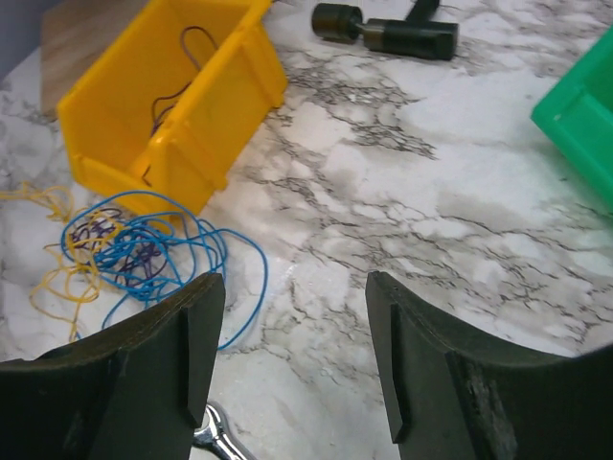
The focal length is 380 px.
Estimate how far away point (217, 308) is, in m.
0.14
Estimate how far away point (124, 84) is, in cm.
31.2
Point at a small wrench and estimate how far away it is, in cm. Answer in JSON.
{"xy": [214, 438], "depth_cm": 22.0}
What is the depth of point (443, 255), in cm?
23.4
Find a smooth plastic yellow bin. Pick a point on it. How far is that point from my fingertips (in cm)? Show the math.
Where the fingertips would meet: at (293, 281), depth ≈ 14.9 cm
Smooth plastic yellow bin: at (182, 163), depth ≈ 25.8 cm
Ahead = object depth − fingertip depth = 25.8 − 14.9 = 10.9 cm
Right of the fingertips ≈ -8.1 cm
Down from the fingertips ≈ -6.7 cm
Distance = √(ahead² + right² + down²) = √(10.9² + (-8.1)² + (-6.7)²) = 15.1 cm
